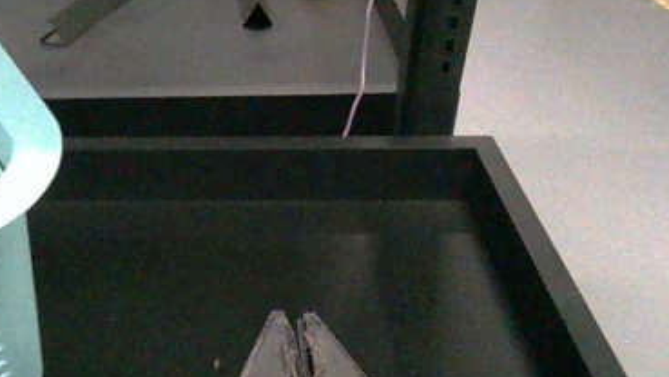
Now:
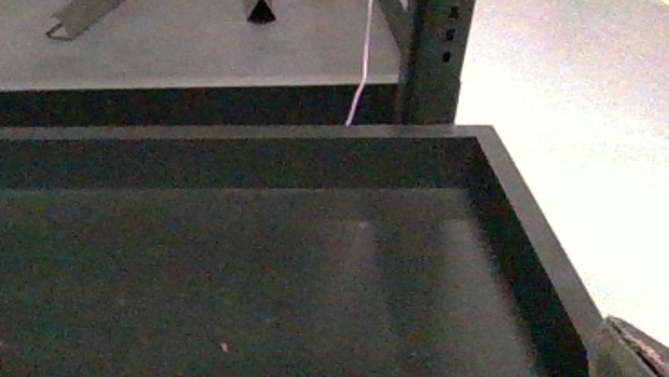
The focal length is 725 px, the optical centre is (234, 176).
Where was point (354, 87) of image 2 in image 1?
[352, 97]
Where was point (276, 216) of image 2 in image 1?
[272, 230]
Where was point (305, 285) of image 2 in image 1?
[301, 302]
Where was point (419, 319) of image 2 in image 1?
[418, 338]
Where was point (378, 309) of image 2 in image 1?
[375, 327]
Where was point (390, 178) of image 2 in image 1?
[388, 191]
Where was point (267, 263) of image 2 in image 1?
[262, 279]
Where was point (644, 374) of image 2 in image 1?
on the gripper
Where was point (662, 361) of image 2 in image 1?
on the gripper
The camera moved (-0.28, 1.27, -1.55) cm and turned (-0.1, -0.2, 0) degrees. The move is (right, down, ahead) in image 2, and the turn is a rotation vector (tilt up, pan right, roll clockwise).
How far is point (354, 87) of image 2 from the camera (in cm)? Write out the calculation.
Same point in image 1: (352, 97)
Lens distortion: small
Corrected for the turn = (352, 97) rotated by (0.1, 0.2, 0) degrees = (355, 96)
Parallax in y = 96 - 87 = 9 px, too small to triangulate
Depth ≈ 88.4 cm
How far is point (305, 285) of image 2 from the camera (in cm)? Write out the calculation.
Same point in image 1: (301, 302)
Lens distortion: small
Corrected for the turn = (301, 302) rotated by (0.1, 0.2, 0) degrees = (304, 301)
Parallax in y = 301 - 285 = 16 px
Pixels from centre = 301 - 176 = 125 px
Depth = (focal length · move down - pixels from centre · move ahead) / parallax = (725 · 1.27 - 125 · (-1.55)) / 16 = (920.75 - (-193.75)) / 16 = 1114.5 / 16 = 69.7 cm
